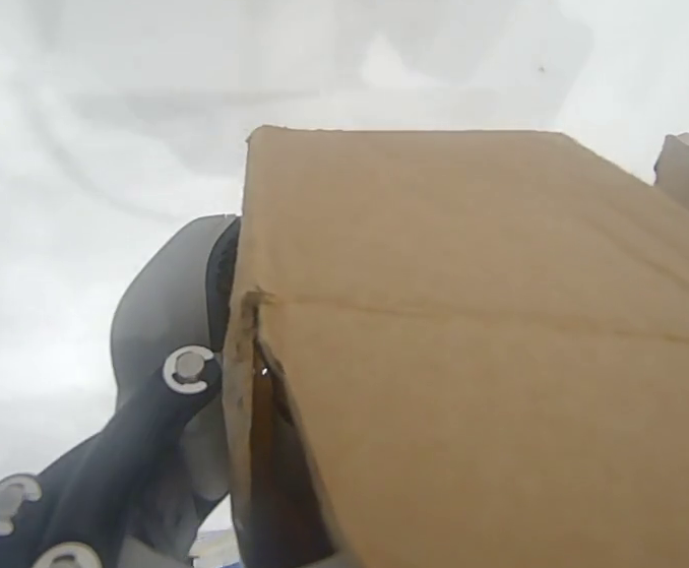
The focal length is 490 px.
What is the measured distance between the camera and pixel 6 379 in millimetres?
258

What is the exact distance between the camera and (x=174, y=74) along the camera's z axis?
14.8 centimetres

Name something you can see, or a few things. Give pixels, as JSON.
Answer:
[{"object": "brown carton", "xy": [537, 360]}]

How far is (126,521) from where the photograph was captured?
66 mm

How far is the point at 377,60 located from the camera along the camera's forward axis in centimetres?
16.6

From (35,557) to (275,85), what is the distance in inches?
5.84

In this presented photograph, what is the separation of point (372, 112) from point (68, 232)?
0.132 metres

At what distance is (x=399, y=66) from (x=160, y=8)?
82 mm

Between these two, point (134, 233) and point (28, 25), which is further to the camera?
point (134, 233)

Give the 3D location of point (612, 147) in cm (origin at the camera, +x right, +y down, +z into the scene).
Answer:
(11.7, -6.0, 23.3)

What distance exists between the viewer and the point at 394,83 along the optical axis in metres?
0.176

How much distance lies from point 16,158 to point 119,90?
0.047 metres

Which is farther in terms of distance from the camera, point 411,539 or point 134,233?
point 134,233

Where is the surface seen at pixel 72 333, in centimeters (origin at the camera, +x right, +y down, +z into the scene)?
(-14.5, 2.7, 24.1)

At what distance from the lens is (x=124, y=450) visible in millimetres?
72

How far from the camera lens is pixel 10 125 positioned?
0.471 ft

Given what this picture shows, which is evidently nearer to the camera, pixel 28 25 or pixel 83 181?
pixel 28 25

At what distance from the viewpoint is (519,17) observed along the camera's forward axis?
0.169 meters
